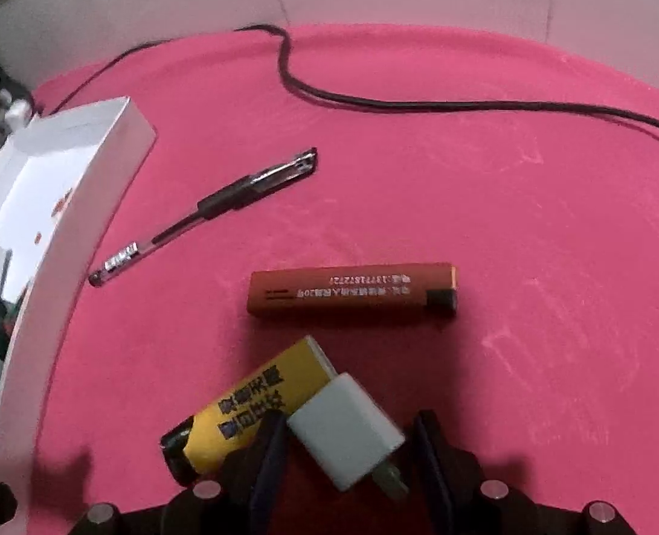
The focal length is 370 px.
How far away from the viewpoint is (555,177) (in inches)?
5.64

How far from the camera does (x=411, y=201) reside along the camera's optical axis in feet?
0.514

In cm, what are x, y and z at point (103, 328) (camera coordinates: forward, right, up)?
(17.8, -12.6, -2.9)

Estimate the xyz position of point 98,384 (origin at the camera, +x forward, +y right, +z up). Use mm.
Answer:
(164, -125, -57)

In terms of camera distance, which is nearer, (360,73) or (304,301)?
(304,301)

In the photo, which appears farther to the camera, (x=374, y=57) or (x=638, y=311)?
(x=374, y=57)

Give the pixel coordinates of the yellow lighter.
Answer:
(257, 403)

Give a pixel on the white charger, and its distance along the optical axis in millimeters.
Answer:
(348, 436), 99 millimeters

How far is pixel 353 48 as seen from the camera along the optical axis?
217mm

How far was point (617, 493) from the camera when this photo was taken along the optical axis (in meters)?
0.085

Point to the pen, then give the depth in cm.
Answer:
(209, 215), 18.1 cm

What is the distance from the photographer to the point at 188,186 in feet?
0.656

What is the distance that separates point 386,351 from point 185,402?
0.294 ft

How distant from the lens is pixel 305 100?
204 millimetres

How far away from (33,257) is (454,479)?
0.312 m

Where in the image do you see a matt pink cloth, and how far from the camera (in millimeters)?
(565,288), 123 millimeters

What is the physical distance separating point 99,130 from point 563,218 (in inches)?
12.18

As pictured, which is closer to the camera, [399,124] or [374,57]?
[399,124]

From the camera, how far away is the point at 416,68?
7.60 inches

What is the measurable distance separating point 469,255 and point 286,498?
0.118 metres

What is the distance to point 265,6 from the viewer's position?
0.807 feet
